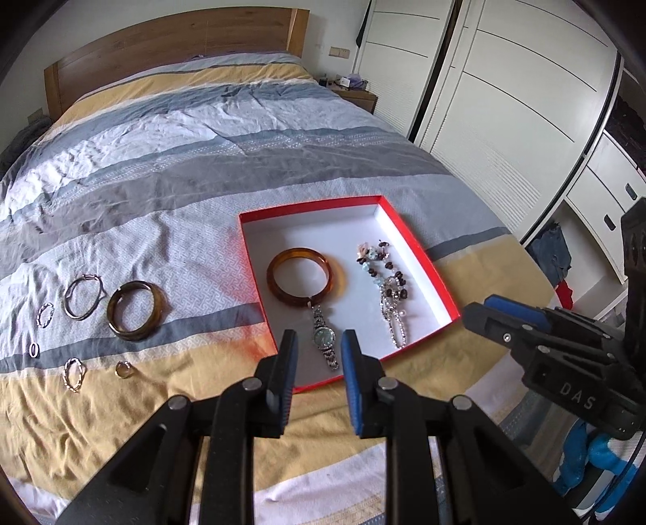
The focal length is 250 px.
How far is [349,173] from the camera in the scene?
0.43 metres

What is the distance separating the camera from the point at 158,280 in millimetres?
249

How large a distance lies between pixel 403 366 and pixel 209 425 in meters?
0.21

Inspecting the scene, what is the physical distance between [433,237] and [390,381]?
0.34 m

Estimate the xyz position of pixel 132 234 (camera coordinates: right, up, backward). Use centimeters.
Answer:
(-26.9, 5.5, -27.9)

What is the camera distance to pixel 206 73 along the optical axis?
0.85 meters

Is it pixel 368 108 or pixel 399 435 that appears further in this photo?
pixel 368 108

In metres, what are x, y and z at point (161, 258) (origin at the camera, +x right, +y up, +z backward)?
(-0.198, 0.017, -0.266)

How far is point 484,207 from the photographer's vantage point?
0.48 metres

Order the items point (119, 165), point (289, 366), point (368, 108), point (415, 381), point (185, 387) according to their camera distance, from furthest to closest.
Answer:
point (368, 108) > point (119, 165) > point (415, 381) > point (185, 387) > point (289, 366)

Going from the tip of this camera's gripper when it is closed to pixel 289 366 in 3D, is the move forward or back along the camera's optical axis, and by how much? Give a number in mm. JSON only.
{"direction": "back", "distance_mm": 42}

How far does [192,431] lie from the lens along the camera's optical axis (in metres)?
0.06

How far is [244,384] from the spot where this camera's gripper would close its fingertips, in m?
0.06

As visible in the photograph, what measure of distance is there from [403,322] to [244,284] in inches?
7.36

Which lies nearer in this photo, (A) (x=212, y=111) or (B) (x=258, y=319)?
(B) (x=258, y=319)

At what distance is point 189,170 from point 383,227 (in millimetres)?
354

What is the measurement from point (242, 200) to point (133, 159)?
0.35 metres

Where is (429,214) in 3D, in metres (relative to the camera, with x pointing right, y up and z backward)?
(0.193, 0.101, -0.396)

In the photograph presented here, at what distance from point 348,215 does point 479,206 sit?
1.202 ft

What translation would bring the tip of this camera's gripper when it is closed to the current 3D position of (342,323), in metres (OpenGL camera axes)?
(0.025, -0.020, -0.131)

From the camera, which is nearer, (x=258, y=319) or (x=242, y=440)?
(x=242, y=440)

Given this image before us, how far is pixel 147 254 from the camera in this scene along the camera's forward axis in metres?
0.26

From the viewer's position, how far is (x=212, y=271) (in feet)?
0.88

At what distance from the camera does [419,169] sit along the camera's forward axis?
1.660ft

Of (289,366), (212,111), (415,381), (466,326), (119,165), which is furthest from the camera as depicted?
(212,111)

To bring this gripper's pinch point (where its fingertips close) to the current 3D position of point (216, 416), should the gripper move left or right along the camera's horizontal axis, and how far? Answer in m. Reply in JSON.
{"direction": "left", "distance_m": 0.030}

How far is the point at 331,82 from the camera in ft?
4.75
